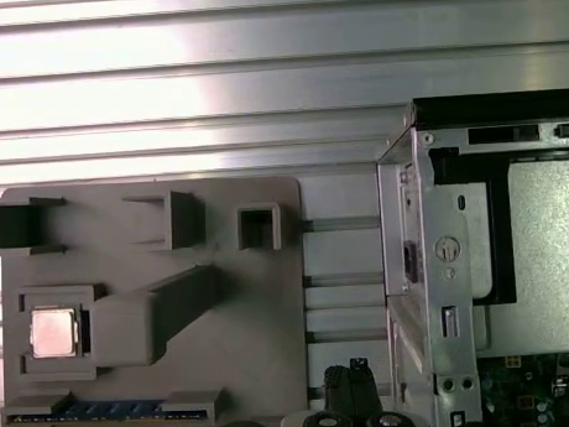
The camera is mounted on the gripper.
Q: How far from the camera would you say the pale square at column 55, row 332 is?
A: 35.3 cm.
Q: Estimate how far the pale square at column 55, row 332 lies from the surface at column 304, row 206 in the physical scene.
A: 19.5 cm.
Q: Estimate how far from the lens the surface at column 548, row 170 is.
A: 18.5 cm.
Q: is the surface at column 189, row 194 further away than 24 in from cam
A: No.
